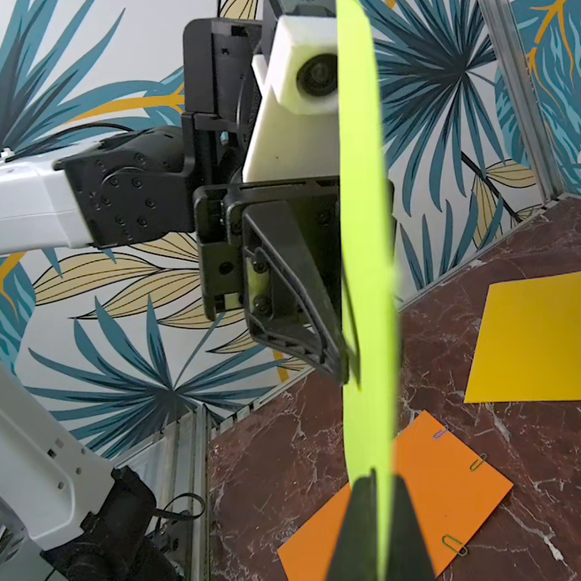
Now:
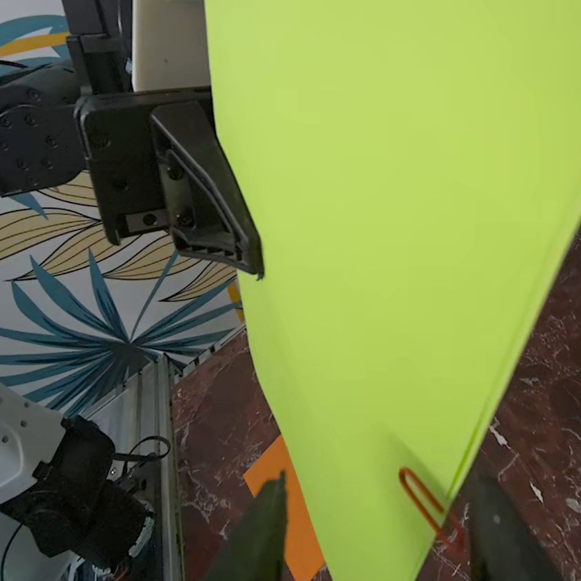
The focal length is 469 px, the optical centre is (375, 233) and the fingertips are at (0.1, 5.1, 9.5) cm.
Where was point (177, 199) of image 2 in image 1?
[258, 288]
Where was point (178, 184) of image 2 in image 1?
[261, 277]
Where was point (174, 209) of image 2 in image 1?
[254, 297]
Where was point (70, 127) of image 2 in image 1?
[174, 197]
